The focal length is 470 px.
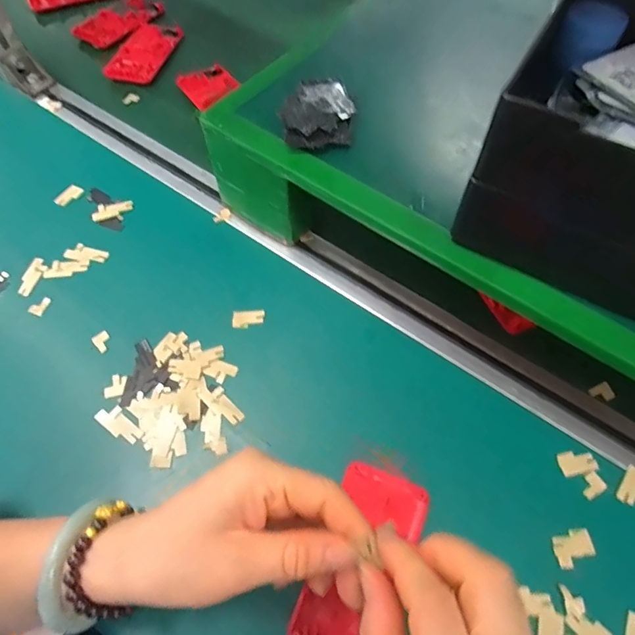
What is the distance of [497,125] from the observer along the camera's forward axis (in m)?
0.239

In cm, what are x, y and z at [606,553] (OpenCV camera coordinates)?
(19.9, 16.3, 32.2)

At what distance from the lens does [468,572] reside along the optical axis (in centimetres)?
18.5

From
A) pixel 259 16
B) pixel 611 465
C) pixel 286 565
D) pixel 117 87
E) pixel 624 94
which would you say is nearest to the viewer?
pixel 286 565

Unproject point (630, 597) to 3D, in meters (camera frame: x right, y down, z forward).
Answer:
(0.208, 0.186, 0.310)

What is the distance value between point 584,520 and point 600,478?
3.4 cm

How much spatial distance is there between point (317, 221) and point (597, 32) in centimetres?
25.5

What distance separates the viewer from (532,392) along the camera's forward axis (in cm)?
37.7

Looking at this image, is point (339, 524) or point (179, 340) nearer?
point (339, 524)

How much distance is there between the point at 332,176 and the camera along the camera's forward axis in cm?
35.6

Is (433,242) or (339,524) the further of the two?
(433,242)

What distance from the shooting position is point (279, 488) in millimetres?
209

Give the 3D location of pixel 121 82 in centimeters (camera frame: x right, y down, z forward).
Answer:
(-23.6, -28.3, 56.3)

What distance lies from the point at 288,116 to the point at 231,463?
0.867 ft

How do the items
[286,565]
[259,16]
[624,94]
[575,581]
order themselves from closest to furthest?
[286,565]
[624,94]
[575,581]
[259,16]

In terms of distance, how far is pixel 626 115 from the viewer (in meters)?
0.268

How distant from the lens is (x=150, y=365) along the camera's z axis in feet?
1.275

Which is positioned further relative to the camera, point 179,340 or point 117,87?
point 117,87

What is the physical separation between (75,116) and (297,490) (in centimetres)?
53.3

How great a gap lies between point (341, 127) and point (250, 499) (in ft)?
0.922

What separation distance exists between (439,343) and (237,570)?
0.878 ft

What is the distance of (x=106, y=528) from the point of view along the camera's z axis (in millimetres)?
225

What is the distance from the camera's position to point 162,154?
0.512 meters
